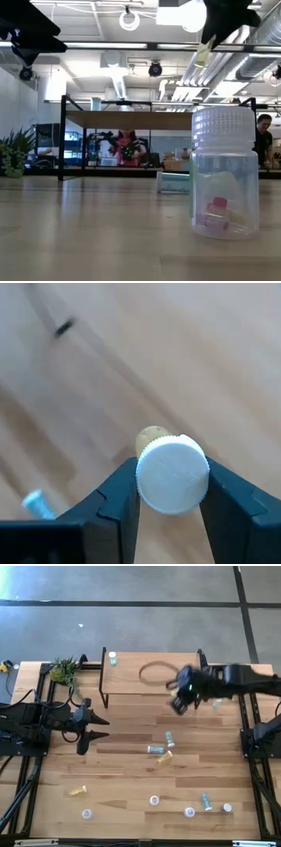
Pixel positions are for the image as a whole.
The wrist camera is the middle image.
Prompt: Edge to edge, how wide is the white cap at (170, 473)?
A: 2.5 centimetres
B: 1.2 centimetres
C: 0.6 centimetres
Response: A

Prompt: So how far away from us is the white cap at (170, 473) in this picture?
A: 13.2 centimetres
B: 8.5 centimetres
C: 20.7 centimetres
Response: B

